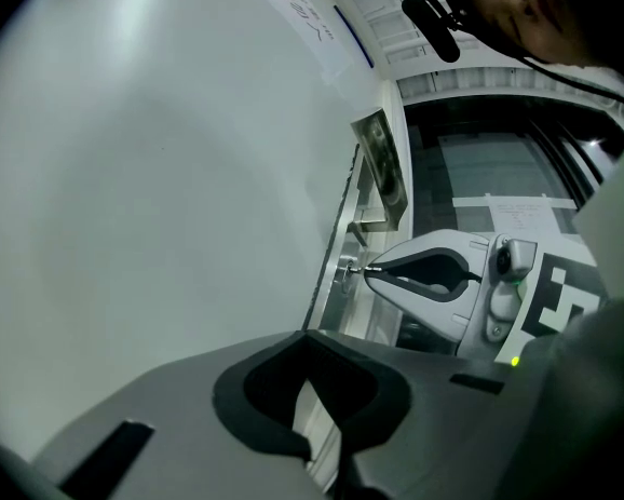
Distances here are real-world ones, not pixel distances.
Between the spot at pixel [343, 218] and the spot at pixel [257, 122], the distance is 0.13 m.
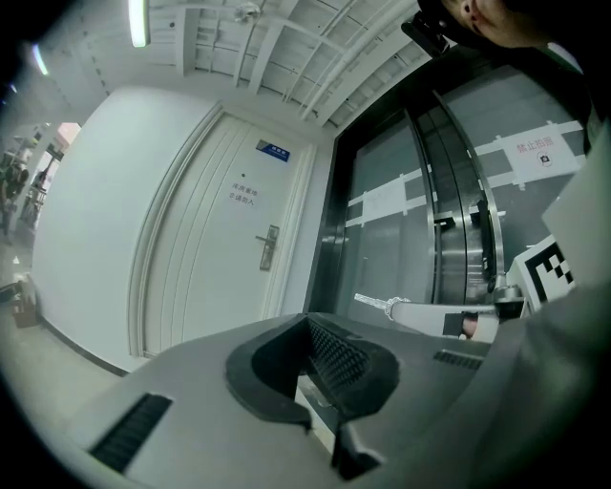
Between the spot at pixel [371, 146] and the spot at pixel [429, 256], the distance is 1.04 m.
